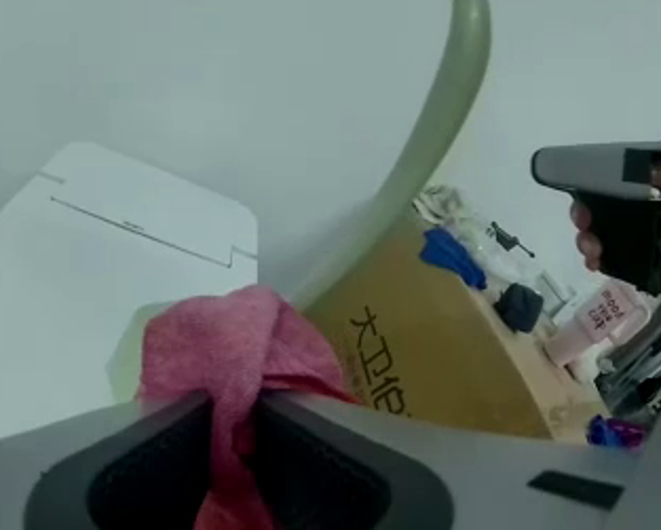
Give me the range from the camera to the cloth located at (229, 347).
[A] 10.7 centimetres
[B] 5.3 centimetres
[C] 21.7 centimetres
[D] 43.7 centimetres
A
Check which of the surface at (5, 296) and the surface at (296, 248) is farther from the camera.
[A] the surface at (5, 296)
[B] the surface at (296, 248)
B
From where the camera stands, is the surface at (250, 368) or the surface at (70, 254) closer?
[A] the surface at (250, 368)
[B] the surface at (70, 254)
A
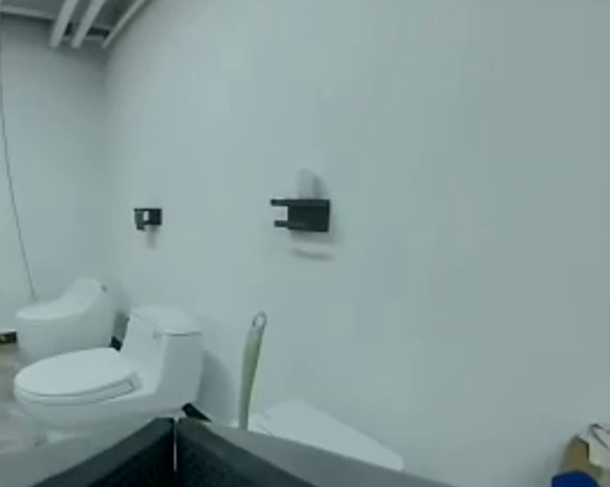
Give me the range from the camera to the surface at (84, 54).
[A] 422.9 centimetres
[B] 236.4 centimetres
B
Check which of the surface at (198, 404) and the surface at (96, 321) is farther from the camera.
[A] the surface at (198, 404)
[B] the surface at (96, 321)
B
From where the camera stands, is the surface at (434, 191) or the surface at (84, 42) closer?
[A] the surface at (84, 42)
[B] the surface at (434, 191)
B
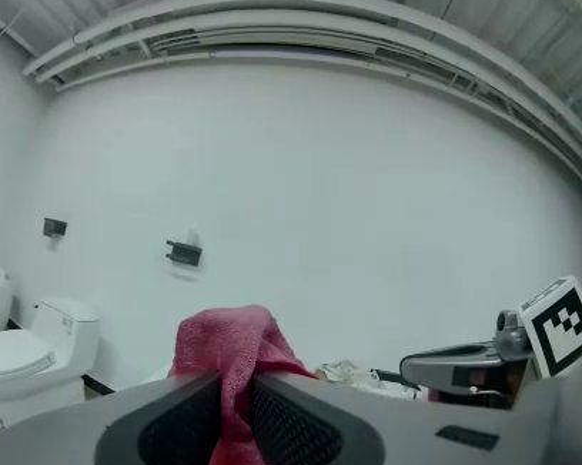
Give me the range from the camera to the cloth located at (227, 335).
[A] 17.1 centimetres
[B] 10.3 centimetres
B
